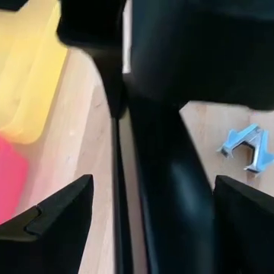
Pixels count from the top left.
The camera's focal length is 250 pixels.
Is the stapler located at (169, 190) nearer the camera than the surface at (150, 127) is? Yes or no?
Yes
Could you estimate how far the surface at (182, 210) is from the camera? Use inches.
3.4 in
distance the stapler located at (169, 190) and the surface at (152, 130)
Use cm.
3.8 cm
